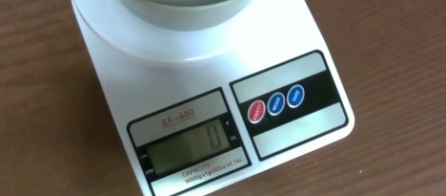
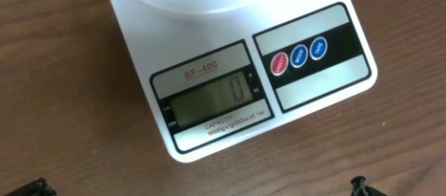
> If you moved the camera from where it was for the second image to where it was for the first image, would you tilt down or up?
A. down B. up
B. up
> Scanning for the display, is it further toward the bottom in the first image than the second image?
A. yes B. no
A. yes
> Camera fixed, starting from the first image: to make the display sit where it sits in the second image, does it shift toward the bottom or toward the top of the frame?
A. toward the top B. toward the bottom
A. toward the top
